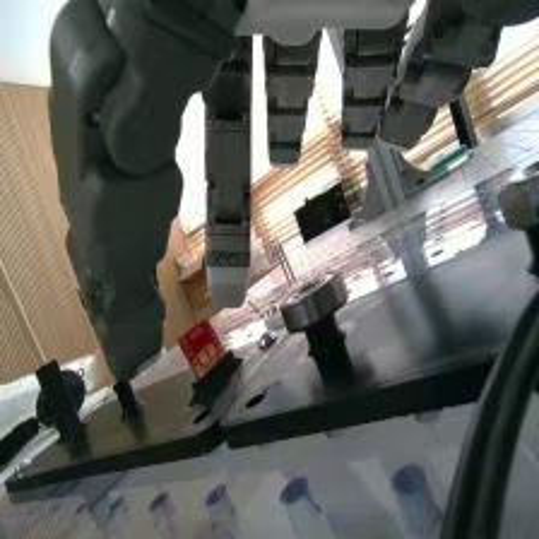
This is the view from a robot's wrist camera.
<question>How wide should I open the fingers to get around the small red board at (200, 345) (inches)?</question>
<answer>roughly 0.6 inches</answer>
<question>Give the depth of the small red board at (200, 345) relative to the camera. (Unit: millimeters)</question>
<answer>roughly 150 millimeters</answer>
